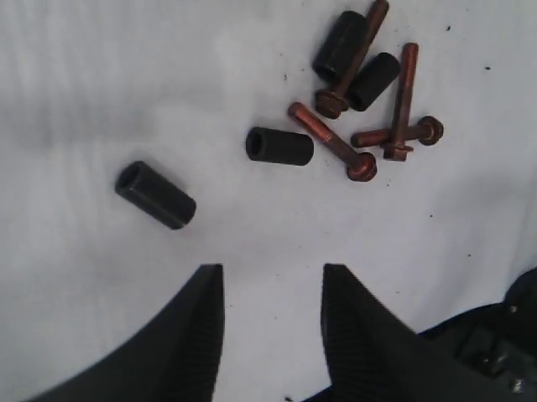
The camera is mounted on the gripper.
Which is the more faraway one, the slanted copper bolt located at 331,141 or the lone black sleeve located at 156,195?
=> In terms of distance to the camera, between the slanted copper bolt located at 331,141 and the lone black sleeve located at 156,195 the larger belongs to the slanted copper bolt.
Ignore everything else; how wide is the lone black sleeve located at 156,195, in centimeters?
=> The width across the lone black sleeve located at 156,195 works out to 1.7 cm.
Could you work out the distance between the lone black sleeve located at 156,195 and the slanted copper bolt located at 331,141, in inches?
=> The direct distance between the lone black sleeve located at 156,195 and the slanted copper bolt located at 331,141 works out to 4.2 in.
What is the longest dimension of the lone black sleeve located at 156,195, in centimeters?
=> Tip to tip, the lone black sleeve located at 156,195 measures about 3.7 cm.
